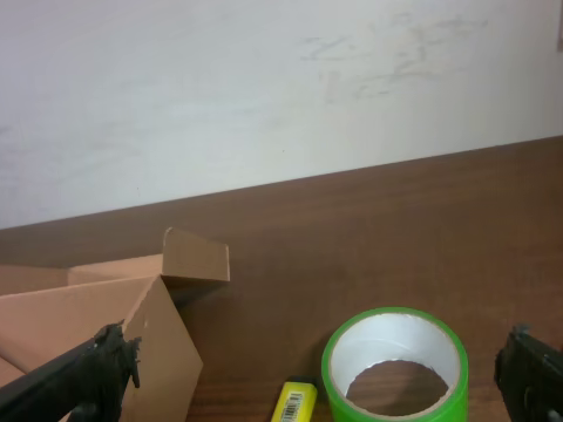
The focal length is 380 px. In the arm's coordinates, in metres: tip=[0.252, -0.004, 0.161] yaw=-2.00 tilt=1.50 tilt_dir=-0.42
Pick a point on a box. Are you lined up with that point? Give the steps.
Box: at (22, 311)
Where the gripper would land if lowered vertically: below the image
Error right in the image ≈ -0.252 m
Error up in the image ≈ 0.153 m
Image right, in the arm's axes = (cos(yaw), sin(yaw)) = (cos(-2.00), sin(-2.00)) = (-0.416, -0.909)
Image up, in the arm's axes = (-sin(yaw), cos(yaw)) = (0.909, -0.416)
Move = error right × image right + error up × image up = -0.252 × (-0.416, -0.909) + 0.153 × (0.909, -0.416) = (0.244, 0.165) m
New position = tip + move = (0.252, -0.004) + (0.244, 0.165) = (0.496, 0.161) m
Length of the move = √(0.244² + 0.165²) = 0.295 m
Lined up (within 0.02 m)? 0.295 ≥ 0.02, so no
